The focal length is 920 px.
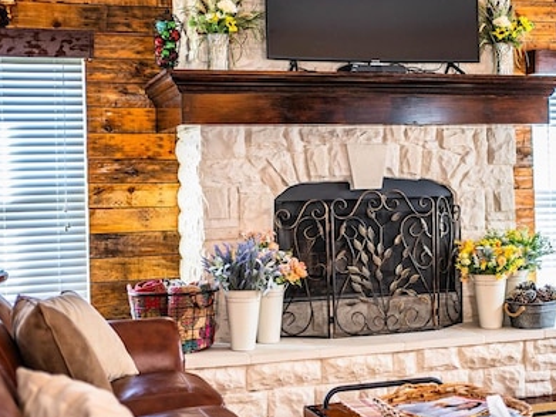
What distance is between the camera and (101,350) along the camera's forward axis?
11.3ft

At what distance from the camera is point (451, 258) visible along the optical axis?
18.2 feet

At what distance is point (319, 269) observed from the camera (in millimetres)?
5337

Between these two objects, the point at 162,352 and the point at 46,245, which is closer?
the point at 162,352

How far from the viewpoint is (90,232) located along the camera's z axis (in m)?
5.61

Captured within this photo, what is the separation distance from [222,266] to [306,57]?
4.28ft

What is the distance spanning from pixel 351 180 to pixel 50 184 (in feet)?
5.92

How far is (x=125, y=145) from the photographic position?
5.64 m

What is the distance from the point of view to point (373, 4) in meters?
5.38

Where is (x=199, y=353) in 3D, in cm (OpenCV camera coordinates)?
(-40, 75, 481)

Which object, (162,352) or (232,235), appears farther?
(232,235)

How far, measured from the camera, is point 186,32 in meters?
5.22

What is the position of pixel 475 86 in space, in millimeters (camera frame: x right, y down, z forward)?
(1149, -711, 5279)

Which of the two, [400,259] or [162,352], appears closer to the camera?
[162,352]

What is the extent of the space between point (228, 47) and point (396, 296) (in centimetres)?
175

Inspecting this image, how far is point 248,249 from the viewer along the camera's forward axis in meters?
4.84

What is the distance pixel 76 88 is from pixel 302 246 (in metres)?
1.67

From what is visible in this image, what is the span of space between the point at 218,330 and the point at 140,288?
0.50m

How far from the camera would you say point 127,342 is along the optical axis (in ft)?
12.4

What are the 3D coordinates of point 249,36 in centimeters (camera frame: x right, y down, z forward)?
(-16, -97, 519)

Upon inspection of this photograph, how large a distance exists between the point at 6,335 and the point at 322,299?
288 cm
